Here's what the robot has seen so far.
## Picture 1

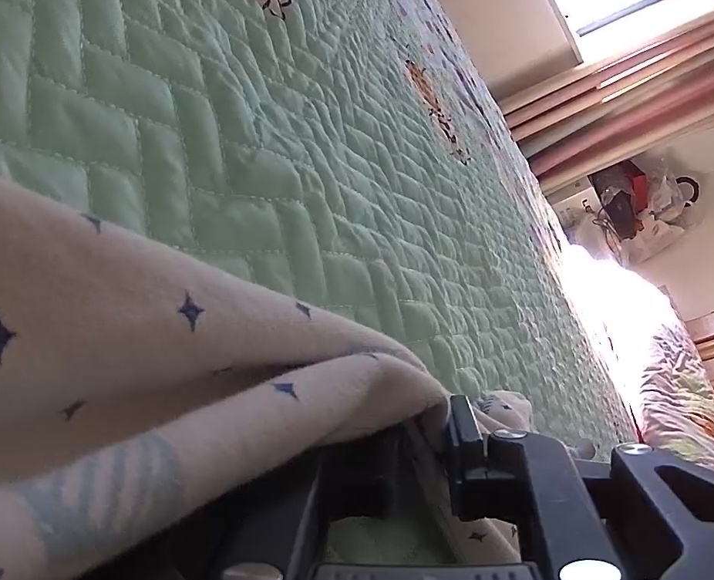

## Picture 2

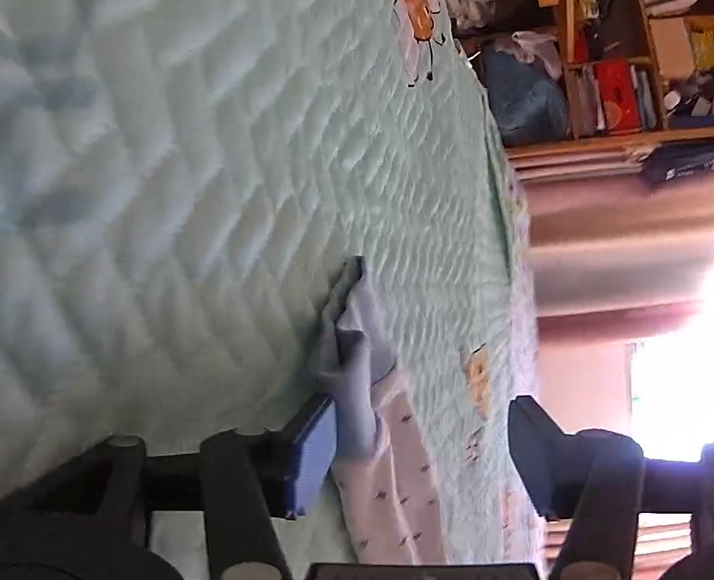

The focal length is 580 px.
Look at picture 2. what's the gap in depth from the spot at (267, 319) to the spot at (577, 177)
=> 1.99 meters.
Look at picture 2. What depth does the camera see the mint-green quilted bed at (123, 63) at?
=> 0.11 meters.
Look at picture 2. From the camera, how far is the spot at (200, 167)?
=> 0.14 meters.
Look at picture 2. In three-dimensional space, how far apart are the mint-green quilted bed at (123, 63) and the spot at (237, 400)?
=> 0.09 meters.
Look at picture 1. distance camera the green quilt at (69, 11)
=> 0.10 meters.
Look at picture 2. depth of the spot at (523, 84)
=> 1.97 meters.
